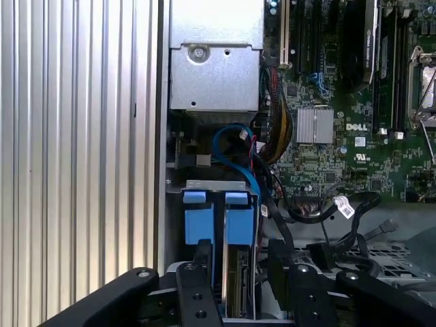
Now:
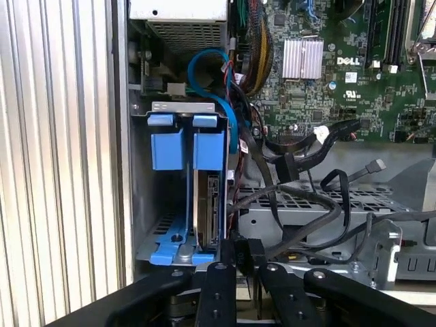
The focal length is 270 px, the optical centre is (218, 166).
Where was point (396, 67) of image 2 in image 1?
[401, 133]
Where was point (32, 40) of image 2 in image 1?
[61, 106]
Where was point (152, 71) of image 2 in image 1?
[182, 146]
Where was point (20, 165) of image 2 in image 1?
[38, 222]
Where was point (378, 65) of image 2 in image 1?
[385, 132]
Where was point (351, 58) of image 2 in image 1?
[359, 125]
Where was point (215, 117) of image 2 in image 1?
[246, 194]
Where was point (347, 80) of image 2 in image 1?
[356, 144]
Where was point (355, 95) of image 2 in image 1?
[365, 158]
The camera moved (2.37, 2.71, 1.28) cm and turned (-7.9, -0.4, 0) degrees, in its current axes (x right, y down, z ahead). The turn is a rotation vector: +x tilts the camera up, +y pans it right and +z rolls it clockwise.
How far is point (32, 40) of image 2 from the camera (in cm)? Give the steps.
Same point in image 1: (61, 106)
Lens distortion: small
With the camera's turn undone = (61, 106) rotated by (7.9, 0.4, 0) degrees = (57, 66)
Parallax in y = 66 − 40 = 26 px
Pixels from centre = 66 − 166 = -100 px
Depth = (focal length × move down − pixels from centre × move ahead) / parallax = (270 × 2.71 − (-100) × 1.28) / 26 = (731.7 − (-128)) / 26 = 859.7 / 26 = 33.1 cm
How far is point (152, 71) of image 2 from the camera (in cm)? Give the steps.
Same point in image 1: (182, 146)
Lens distortion: small
With the camera's turn undone = (182, 146) rotated by (7.9, 0.4, 0) degrees = (183, 108)
Parallax in y = 108 − 71 = 37 px
Pixels from centre = 108 − 166 = -58 px
Depth = (focal length × move down − pixels from centre × move ahead) / parallax = (270 × 2.71 − (-58) × 1.28) / 37 = (731.7 − (-74.24)) / 37 = 805.94 / 37 = 21.8 cm
